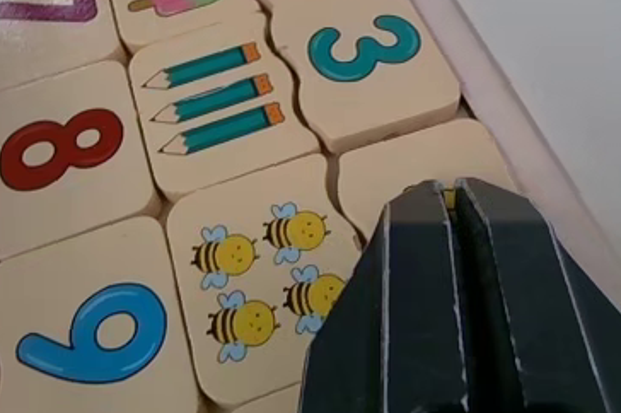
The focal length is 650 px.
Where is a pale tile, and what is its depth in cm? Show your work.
Location: (410, 161)
Edge pixels: (338, 201), (497, 149)
Size in the image = sqrt((497 - 338)**2 + (201 - 149)**2) = 167 px
True size ~ 2.8 cm
Distance = focal length * true size / size in the image = 650 * 2.8 / 167 = 10.9 cm
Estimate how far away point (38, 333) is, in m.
0.096
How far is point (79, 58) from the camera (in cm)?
12.6
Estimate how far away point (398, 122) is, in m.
0.115
